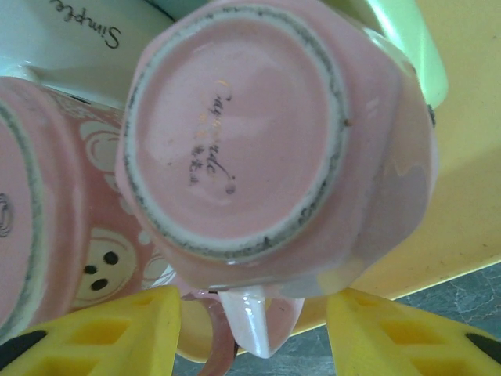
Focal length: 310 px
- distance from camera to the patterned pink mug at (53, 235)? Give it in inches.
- 2.8 inches
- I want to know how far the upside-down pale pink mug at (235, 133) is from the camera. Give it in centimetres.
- 5.8 centimetres
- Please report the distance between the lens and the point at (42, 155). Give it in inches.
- 2.9 inches
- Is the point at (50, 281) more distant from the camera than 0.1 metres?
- nope
